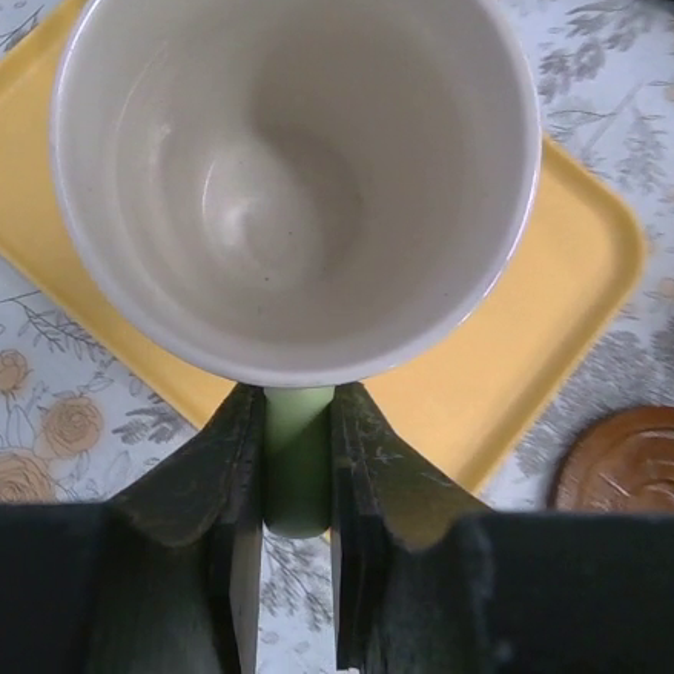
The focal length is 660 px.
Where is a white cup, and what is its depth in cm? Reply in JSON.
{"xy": [297, 106], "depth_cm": 14.5}
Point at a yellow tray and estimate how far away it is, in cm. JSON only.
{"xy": [464, 398], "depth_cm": 32.0}
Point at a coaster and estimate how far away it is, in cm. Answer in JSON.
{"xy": [654, 462], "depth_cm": 31.8}
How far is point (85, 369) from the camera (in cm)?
31.2
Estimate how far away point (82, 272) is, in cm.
31.5
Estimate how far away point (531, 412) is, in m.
0.31
